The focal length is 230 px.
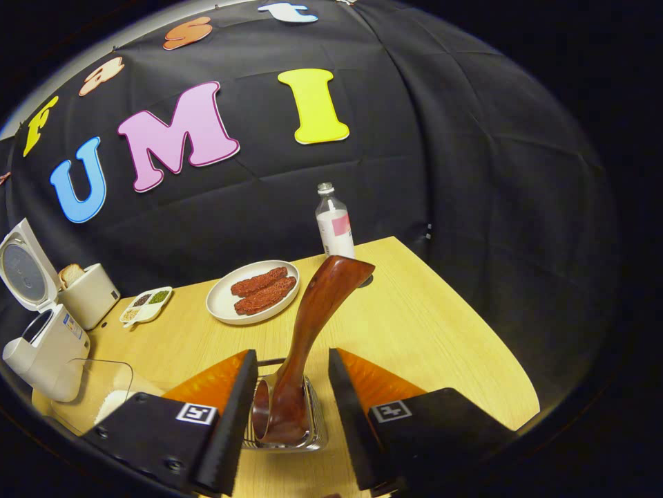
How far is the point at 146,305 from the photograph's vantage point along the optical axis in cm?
39.8

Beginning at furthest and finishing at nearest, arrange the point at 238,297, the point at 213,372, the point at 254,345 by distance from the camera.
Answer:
the point at 238,297, the point at 254,345, the point at 213,372

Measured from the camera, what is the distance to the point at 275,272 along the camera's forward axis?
44.6 cm

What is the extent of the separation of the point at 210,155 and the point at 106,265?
1.929ft

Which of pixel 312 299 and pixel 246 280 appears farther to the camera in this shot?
pixel 246 280

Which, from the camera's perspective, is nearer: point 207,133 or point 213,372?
point 213,372

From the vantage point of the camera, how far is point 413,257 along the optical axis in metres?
0.423

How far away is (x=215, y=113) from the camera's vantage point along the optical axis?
0.433 meters

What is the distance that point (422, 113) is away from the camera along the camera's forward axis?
560 millimetres

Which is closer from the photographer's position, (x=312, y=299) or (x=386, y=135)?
(x=312, y=299)

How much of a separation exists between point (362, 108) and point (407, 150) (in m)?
0.203

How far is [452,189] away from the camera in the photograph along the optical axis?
0.612m

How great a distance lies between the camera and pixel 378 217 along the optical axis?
68.0cm

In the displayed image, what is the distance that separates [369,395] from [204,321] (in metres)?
0.375

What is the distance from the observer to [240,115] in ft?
1.502

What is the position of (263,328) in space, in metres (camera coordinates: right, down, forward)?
(-0.103, 0.142, 0.316)

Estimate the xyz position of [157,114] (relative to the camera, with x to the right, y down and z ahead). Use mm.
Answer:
(-466, -454, 368)

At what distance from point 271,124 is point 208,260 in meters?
0.483

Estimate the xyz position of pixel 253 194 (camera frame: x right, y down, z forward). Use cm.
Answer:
(-20.4, -16.7, 55.3)

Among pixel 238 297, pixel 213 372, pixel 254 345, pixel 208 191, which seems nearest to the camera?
pixel 213 372

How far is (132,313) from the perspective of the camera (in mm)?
368

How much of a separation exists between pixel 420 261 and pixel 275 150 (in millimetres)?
466

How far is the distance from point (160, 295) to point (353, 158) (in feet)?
2.231
